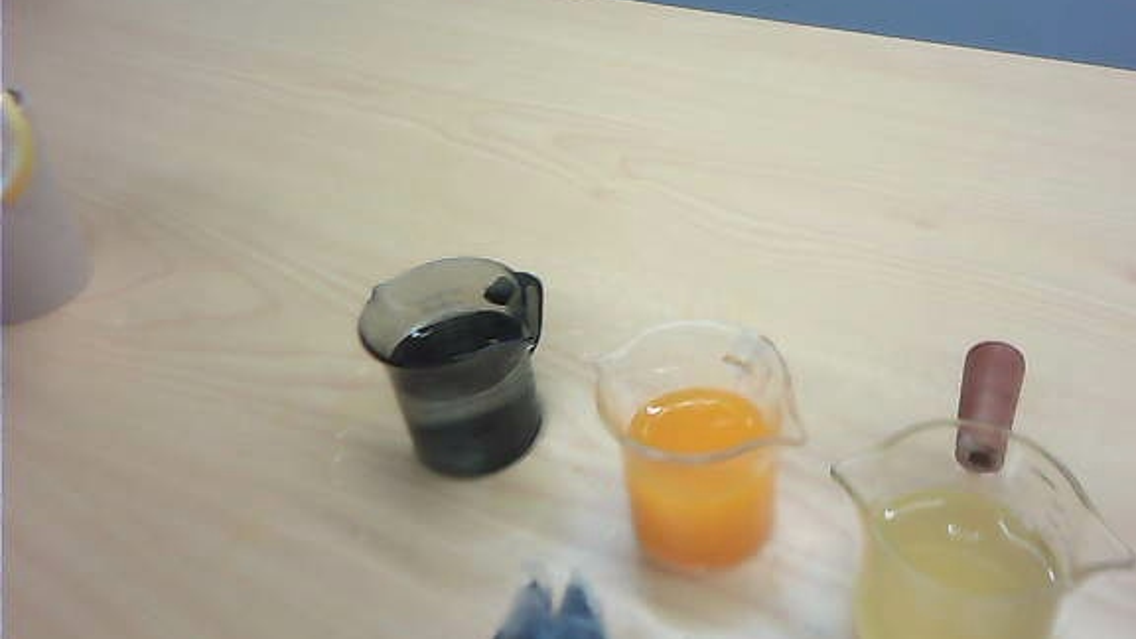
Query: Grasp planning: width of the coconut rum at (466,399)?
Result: It measures about 1.8 in.
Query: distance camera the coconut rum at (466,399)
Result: 12.2 in from the camera.
